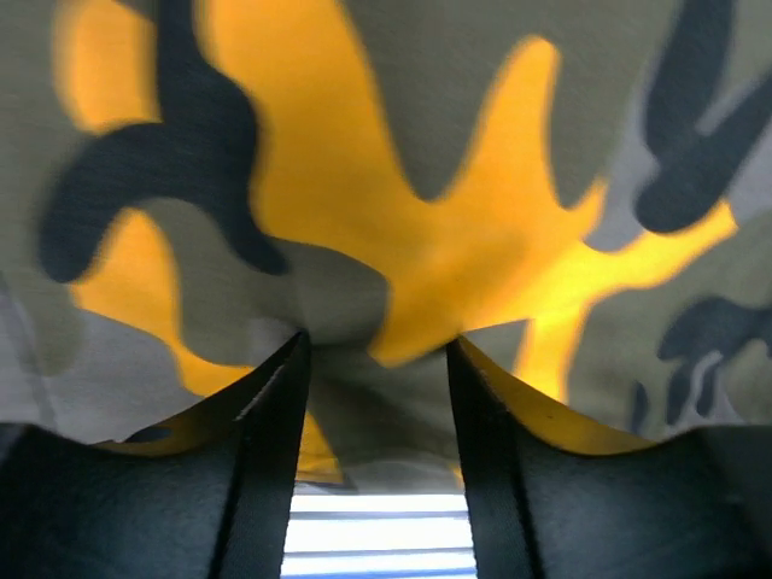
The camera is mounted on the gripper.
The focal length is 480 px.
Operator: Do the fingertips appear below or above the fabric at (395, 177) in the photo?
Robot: below
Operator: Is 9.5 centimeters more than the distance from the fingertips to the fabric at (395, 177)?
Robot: yes
